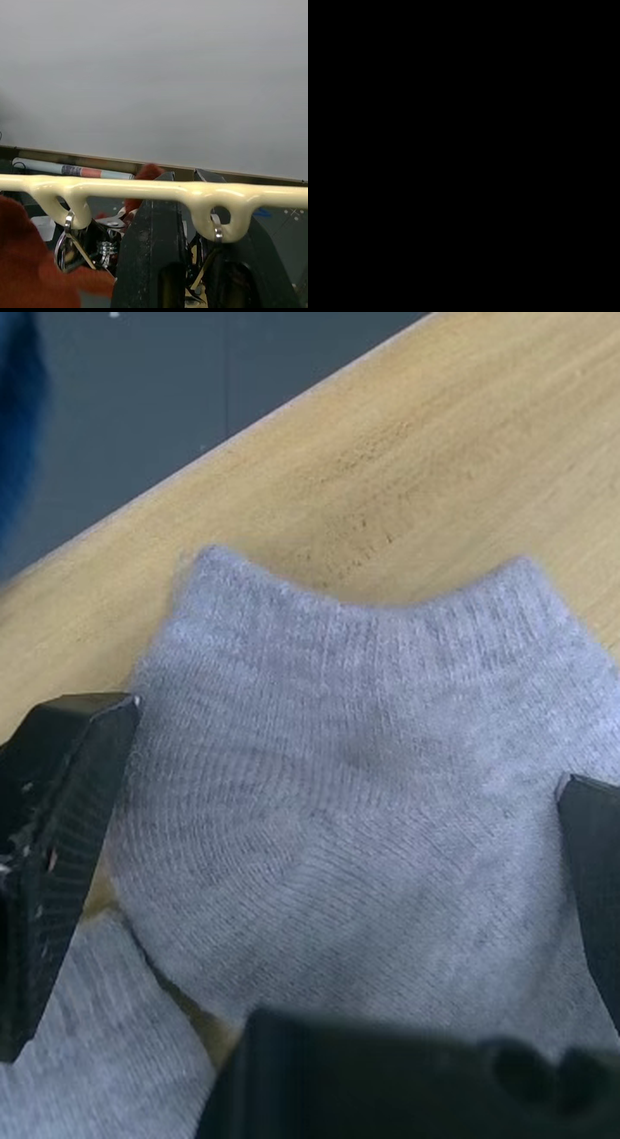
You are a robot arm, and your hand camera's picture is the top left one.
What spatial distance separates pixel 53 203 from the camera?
0.229 ft

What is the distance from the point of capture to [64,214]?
74 millimetres

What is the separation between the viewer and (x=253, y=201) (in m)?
0.06

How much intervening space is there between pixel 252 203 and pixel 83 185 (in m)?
0.04

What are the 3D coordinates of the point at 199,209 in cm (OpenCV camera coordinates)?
(1.1, 1.3, 6.3)

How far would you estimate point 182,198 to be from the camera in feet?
0.21

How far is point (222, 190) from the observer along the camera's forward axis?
0.06 m

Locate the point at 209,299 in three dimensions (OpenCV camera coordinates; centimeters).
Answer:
(1.4, 3.8, 6.9)

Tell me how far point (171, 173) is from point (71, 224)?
0.04 m

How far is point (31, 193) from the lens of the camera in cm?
6.6

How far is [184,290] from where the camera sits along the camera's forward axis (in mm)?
64

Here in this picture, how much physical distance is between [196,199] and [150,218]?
1.5cm

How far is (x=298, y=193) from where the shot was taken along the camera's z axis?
6.0cm

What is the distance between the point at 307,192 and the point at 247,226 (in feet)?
0.05

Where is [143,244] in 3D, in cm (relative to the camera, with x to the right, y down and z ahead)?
(-0.3, 2.1, 6.3)

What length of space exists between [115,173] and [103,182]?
949 millimetres

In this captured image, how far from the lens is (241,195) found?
0.199 ft
